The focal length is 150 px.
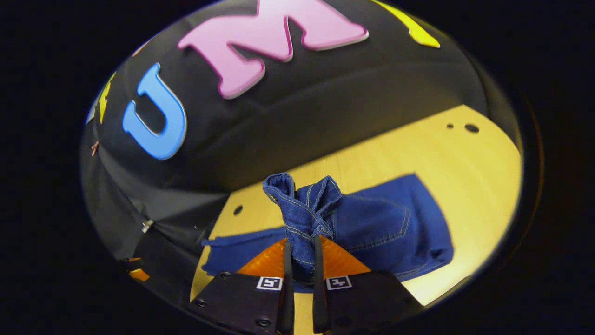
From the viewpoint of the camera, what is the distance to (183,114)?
0.966 ft

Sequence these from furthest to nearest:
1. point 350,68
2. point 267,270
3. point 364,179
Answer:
point 364,179
point 350,68
point 267,270

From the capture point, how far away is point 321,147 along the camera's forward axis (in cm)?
45.1

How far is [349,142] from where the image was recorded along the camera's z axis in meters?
0.440

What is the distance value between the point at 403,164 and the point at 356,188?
0.464 feet

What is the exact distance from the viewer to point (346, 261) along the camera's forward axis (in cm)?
8.7

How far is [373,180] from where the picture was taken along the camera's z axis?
1.069 ft

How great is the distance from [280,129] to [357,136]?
230 millimetres

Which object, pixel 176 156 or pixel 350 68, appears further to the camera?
pixel 176 156

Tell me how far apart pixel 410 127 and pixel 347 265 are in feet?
1.616

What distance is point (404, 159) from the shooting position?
30.8 cm

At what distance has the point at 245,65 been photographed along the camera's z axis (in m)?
0.233

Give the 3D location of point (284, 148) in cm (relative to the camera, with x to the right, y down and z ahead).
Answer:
(-4.1, -7.7, 44.0)

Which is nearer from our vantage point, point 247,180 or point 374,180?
point 374,180

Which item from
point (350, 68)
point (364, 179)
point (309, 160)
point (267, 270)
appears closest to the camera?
point (267, 270)

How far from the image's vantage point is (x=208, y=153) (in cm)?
41.6

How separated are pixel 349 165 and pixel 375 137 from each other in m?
0.151

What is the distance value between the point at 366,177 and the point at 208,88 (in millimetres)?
466

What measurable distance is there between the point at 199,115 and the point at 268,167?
0.972ft

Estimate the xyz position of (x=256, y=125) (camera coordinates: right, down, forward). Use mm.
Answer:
(-110, -135, 361)

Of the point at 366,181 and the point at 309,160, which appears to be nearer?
the point at 366,181

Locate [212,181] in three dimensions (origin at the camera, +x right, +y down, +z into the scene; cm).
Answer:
(-34.8, 4.8, 53.2)

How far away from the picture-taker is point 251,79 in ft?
0.856
